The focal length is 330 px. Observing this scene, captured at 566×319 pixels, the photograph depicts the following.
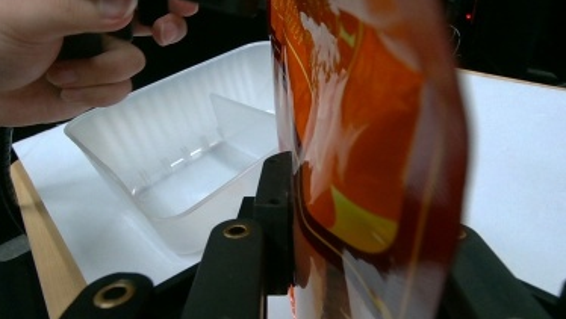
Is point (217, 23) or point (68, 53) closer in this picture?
point (68, 53)

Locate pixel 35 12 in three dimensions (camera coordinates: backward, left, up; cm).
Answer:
(-15.3, 11.1, 6.6)

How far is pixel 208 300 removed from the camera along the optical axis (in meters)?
0.055

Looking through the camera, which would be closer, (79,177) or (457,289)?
(457,289)

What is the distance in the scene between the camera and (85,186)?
36.5cm

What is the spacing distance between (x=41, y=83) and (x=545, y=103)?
0.469 metres

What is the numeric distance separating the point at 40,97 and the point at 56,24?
0.194 ft

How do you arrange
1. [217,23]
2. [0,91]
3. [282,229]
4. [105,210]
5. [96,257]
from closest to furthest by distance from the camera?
[282,229] < [0,91] < [96,257] < [105,210] < [217,23]

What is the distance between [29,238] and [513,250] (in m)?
0.420

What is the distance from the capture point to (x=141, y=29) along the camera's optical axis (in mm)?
198

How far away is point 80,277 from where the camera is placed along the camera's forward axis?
26.9cm

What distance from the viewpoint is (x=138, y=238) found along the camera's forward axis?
29.0cm

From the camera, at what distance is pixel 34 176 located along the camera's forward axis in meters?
0.400

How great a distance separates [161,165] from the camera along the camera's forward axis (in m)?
0.356

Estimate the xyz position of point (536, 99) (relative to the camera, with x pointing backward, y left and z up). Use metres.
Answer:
(-0.372, -0.297, 0.071)

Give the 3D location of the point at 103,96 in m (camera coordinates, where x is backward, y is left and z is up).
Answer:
(-0.201, 0.107, 0.038)

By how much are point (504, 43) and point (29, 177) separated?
190.2 centimetres

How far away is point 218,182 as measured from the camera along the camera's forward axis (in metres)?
0.338

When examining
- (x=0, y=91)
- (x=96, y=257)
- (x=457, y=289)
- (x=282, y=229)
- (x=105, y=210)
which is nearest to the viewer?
(x=457, y=289)

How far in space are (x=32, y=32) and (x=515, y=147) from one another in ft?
1.232

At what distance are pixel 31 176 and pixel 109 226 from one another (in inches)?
6.88

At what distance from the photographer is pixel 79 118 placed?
28.9cm

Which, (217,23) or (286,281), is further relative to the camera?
(217,23)
